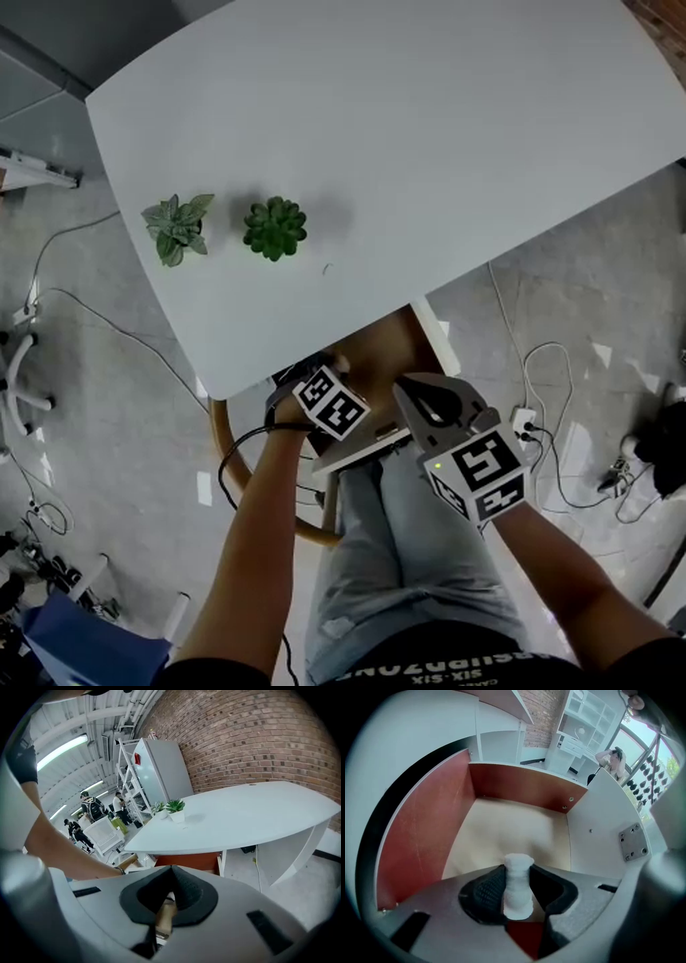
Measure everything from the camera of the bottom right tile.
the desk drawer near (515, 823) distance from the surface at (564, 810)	14.9 centimeters.
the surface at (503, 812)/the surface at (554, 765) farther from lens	The surface at (554, 765).
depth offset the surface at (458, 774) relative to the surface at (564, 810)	-9.2 centimeters.
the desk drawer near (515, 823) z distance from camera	19.1 centimeters.
